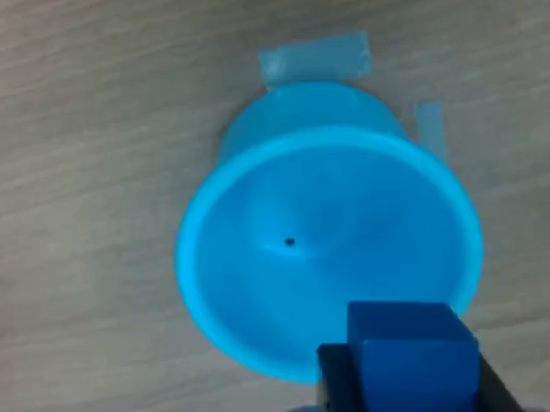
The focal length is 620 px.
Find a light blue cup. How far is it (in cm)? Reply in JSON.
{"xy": [321, 210], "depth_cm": 27.4}
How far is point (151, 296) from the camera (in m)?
0.30
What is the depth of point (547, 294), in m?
0.30
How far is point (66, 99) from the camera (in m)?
0.26
